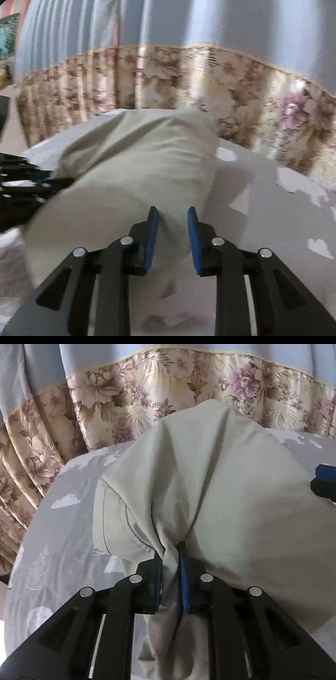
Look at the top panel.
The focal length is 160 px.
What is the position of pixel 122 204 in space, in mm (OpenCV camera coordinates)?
(-37, 29, 123)

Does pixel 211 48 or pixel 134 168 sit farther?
pixel 211 48

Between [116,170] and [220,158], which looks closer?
[116,170]

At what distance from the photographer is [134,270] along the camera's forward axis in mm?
62

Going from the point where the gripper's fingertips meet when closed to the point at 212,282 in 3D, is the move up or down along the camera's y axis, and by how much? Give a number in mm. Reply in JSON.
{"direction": "down", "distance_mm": 88}

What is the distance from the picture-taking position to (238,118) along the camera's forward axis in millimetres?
434

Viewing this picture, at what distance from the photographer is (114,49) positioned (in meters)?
0.45

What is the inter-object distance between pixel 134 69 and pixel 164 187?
562 mm

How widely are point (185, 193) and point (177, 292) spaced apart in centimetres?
10.5

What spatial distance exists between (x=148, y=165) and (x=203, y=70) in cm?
33.7

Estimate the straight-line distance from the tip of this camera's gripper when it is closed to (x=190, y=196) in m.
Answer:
0.03

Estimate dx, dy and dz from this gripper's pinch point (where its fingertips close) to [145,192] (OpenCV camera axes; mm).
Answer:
(-23, -18, 5)

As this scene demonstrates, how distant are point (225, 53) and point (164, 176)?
14.64 inches

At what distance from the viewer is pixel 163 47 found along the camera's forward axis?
1.363 ft

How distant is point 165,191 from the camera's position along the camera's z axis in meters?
0.14

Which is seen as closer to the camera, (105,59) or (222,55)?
(222,55)

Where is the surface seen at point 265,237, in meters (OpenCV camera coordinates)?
(0.142, 0.102, 0.185)

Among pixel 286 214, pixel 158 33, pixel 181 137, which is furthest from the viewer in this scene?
pixel 158 33

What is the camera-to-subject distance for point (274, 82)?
32.8cm

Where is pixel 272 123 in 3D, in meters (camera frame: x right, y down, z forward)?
(0.305, -0.132, 0.379)

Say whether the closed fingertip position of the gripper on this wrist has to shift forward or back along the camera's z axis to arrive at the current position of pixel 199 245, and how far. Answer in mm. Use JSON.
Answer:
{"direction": "back", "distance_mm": 54}

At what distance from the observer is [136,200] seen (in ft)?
0.42

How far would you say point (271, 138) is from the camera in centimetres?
39.5

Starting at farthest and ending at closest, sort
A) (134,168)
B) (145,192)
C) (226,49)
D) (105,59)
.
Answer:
(105,59) → (226,49) → (134,168) → (145,192)

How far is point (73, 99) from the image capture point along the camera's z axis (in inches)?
27.95

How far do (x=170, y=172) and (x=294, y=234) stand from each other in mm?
231

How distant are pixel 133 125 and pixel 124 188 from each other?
0.10 metres
